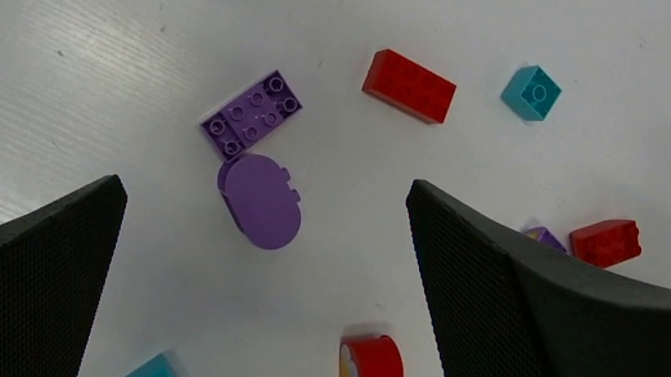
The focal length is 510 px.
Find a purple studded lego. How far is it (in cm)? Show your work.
Pixel: (269, 102)
Endpoints: (214, 143), (288, 89)
Size in the image = √((288 − 214)² + (143 − 89)²) = 92 px
True size ≈ 6.1 cm
Depth = focal length × true size / size in the image = 510 × 6.1 / 92 = 33.8 cm
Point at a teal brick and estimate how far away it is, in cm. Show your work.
Pixel: (532, 93)
Endpoints: (514, 76), (548, 111)
Size in the image = √((548 − 514)² + (111 − 76)²) = 49 px
True size ≈ 3.8 cm
Depth = focal length × true size / size in the image = 510 × 3.8 / 49 = 39.6 cm
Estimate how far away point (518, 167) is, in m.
0.409
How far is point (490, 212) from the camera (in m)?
0.401
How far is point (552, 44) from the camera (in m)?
0.419
